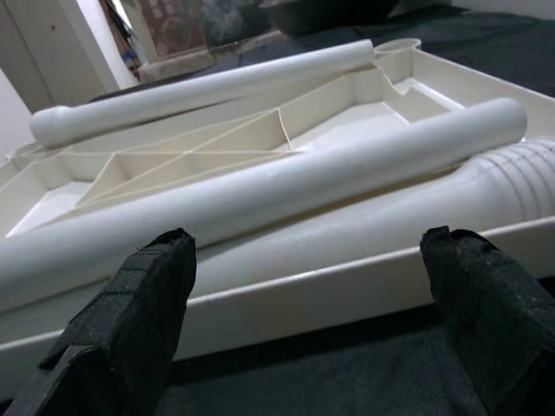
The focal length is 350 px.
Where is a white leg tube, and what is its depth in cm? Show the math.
Location: (212, 204)
Endpoints: (248, 169), (266, 224)
Size in pixels = sqrt((266 - 248)**2 + (224 - 169)**2) = 58 px
Physical size ~ 2.6 cm
Distance = focal length * physical size / size in pixels = 350 * 2.6 / 58 = 15.7 cm
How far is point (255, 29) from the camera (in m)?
1.03
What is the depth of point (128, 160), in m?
0.31
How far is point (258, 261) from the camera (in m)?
0.14
